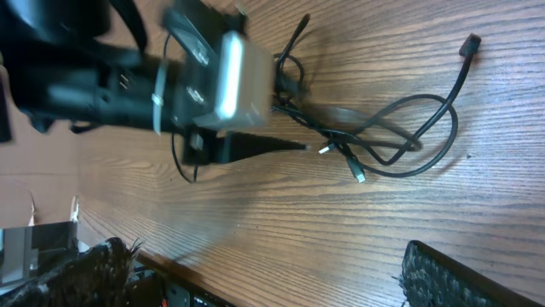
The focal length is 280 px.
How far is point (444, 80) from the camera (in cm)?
25.6
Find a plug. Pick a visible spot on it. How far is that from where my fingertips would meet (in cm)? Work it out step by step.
Where the fingertips would meet: at (269, 253), depth ≈ 9.5 cm
Plug: at (354, 165), depth ≈ 29.5 cm
Ahead = object depth - fingertip depth = 29.5 - 9.5 = 20.0 cm
Right of the fingertips ≈ 9.1 cm
Down from the fingertips ≈ -2.0 cm
Total distance = √(ahead² + right² + down²) = √(20.0² + 9.1² + (-2.0)²) = 22.1 cm
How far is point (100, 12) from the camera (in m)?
0.16
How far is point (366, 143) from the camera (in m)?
0.30
